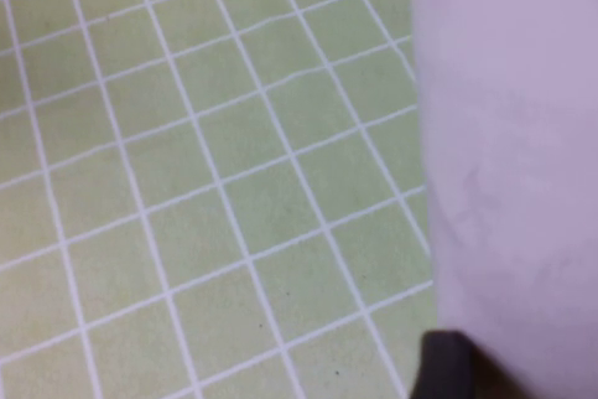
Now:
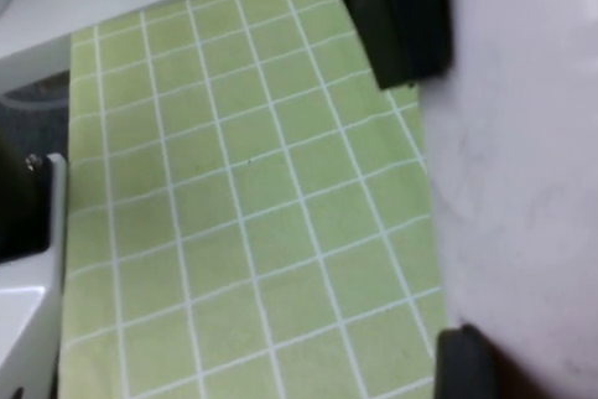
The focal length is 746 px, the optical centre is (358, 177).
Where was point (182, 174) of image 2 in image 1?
[30, 33]
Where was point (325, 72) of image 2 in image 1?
out of view
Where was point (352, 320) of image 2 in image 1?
[230, 179]
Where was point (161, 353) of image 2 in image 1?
[17, 223]
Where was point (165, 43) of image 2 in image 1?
out of view
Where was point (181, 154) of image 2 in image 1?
[28, 12]
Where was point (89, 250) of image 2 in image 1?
out of view
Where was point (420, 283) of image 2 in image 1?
[301, 138]
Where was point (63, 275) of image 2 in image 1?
out of view
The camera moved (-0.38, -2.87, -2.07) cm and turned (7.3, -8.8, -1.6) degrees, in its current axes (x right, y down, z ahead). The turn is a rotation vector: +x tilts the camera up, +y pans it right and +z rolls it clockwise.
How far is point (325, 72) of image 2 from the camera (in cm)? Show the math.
In image 1: out of view, so can't triangulate
Estimated depth ≈ 54.6 cm
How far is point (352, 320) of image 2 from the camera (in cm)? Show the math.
In image 1: (230, 179)
Lens distortion: small
Without the rotation = (230, 179) rotated by (-7.3, 8.8, 1.6) degrees = (344, 272)
Shift in y = 272 - 320 = -48 px
Pixels from centre = 272 - 177 = 95 px
Depth = (focal length * move down - pixels from centre * move ahead) / shift = (746 * (-2.87) - 95 * (-2.07)) / (-48) = (-2141.02 - (-196.65)) / (-48) = -1944.37 / (-48) = 40.5 cm
